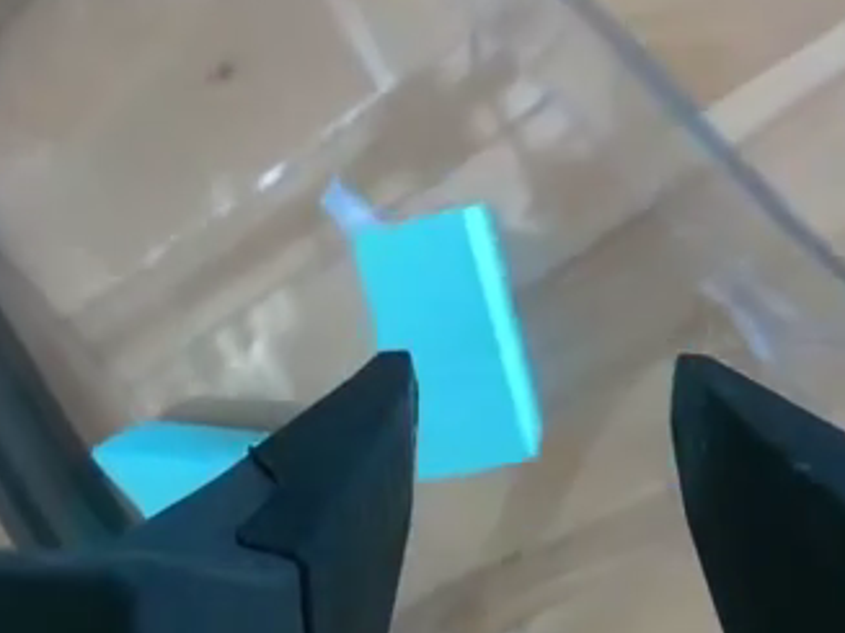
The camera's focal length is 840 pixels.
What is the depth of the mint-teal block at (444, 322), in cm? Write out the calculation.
True size ≈ 6.2 cm
Edges: (419, 219), (482, 469)
Size in pixels = sqrt((482 - 419)^2 + (469 - 219)^2) = 258 px
Depth = focal length * true size / size in pixels = 840 * 6.2 / 258 = 20.2 cm
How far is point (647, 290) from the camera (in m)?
0.219
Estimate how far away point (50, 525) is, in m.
0.228
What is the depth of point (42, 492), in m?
0.230
